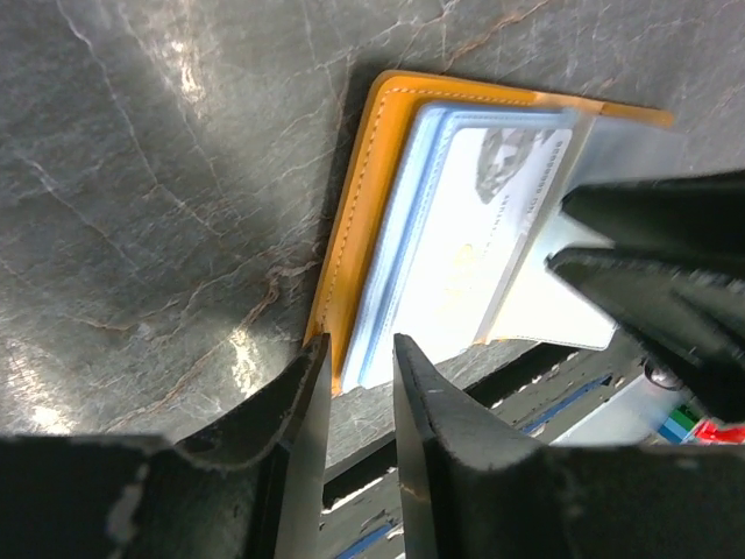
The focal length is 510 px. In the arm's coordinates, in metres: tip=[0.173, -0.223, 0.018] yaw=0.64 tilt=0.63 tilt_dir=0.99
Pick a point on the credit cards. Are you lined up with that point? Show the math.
Credit cards: pixel (460, 233)
Going straight down, the gripper lands at: (351, 334)
Gap right in the picture ≈ 0.037 m
Gap up in the picture ≈ 0.025 m
Picture right, in the arm's axes = (cos(yaw), sin(yaw)) = (cos(0.64), sin(0.64)) = (0.802, 0.597)
Picture up, in the arm's axes = (-sin(yaw), cos(yaw)) = (-0.597, 0.802)
Move = gap right × picture right + gap up × picture up = 0.037 × (0.802, 0.597) + 0.025 × (-0.597, 0.802) = (0.015, 0.042) m
New position = tip + move = (0.173, -0.223) + (0.015, 0.042) = (0.188, -0.181) m
Length of the move = √(0.015² + 0.042²) = 0.045 m
Lined up (within 0.02 m)? 0.045 ≥ 0.02, so no
